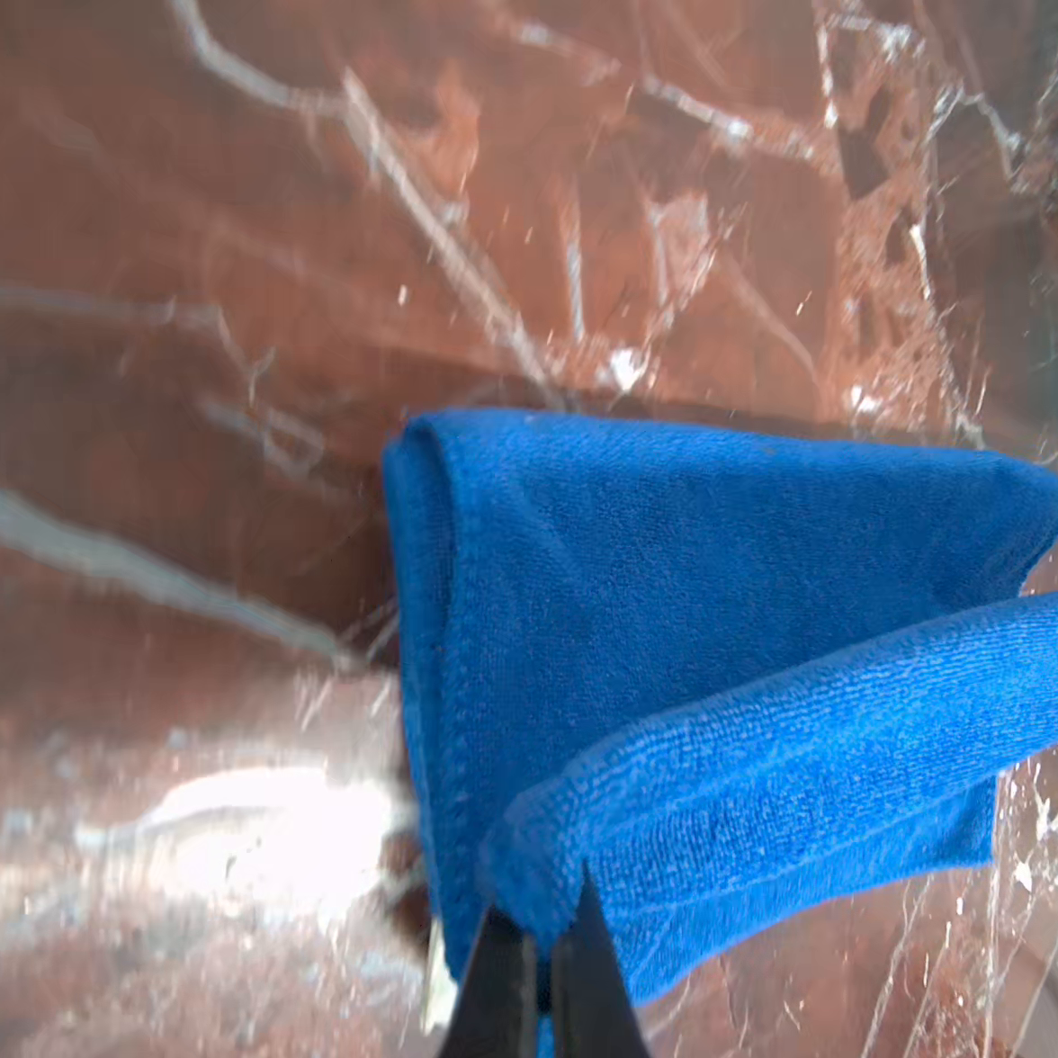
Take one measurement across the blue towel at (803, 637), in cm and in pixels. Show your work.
True size ≈ 16.3 cm
Opposite edges: (780, 919), (819, 443)
Size in the image = √((819 − 780)² + (919 − 443)²) = 478 px
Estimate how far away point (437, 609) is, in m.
0.14
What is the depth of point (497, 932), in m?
0.07
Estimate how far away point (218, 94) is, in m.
0.12
